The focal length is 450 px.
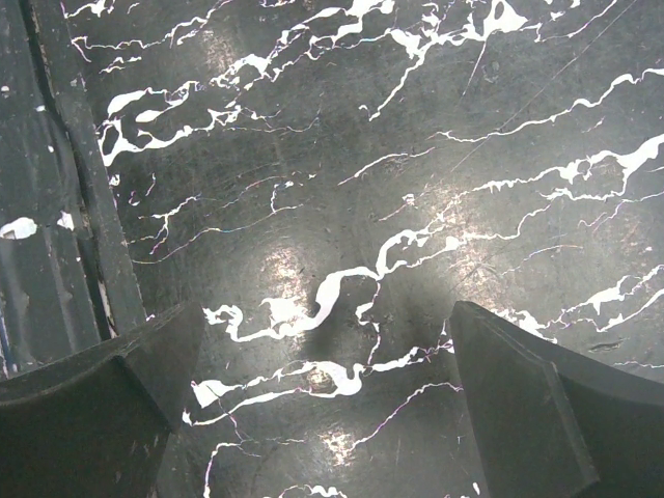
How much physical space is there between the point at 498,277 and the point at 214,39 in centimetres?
20.9

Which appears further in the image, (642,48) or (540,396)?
(642,48)

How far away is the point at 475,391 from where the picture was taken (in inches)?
5.01

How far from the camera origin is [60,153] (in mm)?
278

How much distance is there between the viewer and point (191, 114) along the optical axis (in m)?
0.262

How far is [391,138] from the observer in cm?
24.3

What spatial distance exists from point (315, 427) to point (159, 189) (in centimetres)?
16.1

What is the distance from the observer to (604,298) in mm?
222

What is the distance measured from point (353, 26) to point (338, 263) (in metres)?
0.132

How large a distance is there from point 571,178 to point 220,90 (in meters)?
0.197

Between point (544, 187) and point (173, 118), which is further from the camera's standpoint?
point (173, 118)

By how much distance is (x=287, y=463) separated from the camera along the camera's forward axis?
240 mm

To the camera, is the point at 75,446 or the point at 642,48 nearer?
the point at 75,446

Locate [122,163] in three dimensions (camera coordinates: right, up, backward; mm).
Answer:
(-125, 51, -267)

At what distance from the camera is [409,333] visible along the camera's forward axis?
0.772 feet

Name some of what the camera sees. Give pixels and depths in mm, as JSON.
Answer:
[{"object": "tabletop", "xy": [322, 343], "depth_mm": 242}]

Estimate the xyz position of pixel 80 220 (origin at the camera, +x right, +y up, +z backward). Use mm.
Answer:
(-154, 17, -273)

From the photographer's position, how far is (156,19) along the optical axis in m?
0.269
